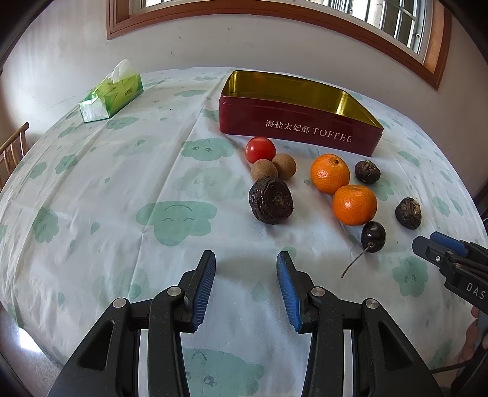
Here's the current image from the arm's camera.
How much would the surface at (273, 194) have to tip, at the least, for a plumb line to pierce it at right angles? 40°
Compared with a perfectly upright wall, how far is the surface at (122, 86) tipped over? 37°
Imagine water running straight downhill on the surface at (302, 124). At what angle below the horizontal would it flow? 89°
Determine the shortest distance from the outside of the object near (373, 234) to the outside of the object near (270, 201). 6.5cm
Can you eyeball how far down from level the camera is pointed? 51°
